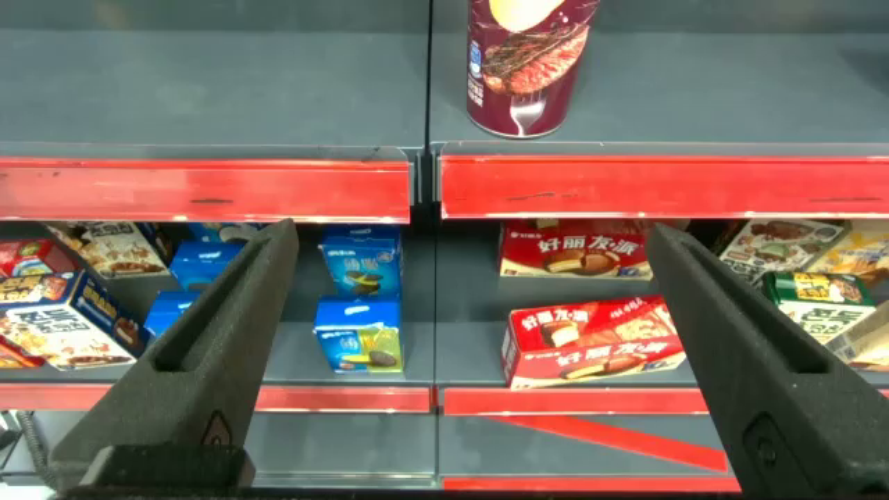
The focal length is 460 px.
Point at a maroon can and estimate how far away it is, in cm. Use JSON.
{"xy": [529, 34], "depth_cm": 22.5}
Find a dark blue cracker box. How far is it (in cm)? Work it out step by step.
Location: (171, 304)
Endpoints: (147, 328), (181, 292)
Size in pixels = sqrt((181 - 147)^2 + (328 - 292)^2) = 50 px
True size ≈ 5.1 cm
Depth = focal length * true size / size in pixels = 460 * 5.1 / 50 = 46.9 cm
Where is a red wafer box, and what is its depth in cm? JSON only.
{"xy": [591, 340], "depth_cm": 50.5}
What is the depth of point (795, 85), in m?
0.298
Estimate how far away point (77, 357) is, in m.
0.577
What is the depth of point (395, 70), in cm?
31.9
